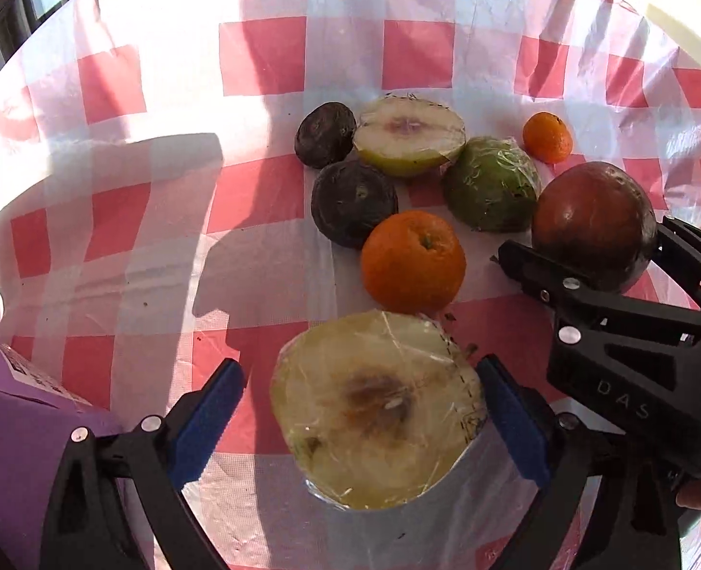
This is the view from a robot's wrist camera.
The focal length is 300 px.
(1) I want the one farther from the camera, the wrapped green fruit at pixel (489,184) or the spot at pixel (361,112).
Solution: The spot at pixel (361,112).
(2) Along the camera's depth axis, how much farther is the spot at pixel (128,295) than the spot at pixel (284,468)? (Unit: cm) A rough figure will do.
Solution: Roughly 4 cm.
(3) Give a pixel on a small orange, and its distance along the optical axis in cm.
Solution: (548,137), 15 cm
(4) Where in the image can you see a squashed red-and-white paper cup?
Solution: Can't see any squashed red-and-white paper cup.
